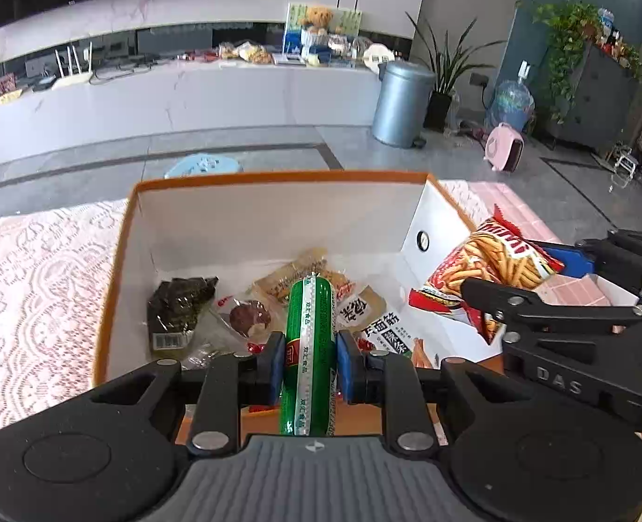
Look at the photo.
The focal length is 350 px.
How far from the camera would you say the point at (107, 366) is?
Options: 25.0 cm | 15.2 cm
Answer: 15.2 cm
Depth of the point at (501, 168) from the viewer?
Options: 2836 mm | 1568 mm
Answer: 1568 mm
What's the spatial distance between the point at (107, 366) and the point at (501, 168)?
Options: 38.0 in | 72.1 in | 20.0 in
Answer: 72.1 in
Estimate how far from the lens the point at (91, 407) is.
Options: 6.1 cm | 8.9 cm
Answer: 6.1 cm
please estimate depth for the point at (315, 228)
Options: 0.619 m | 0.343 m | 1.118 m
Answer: 0.343 m
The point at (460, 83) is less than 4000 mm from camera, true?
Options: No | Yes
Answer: Yes
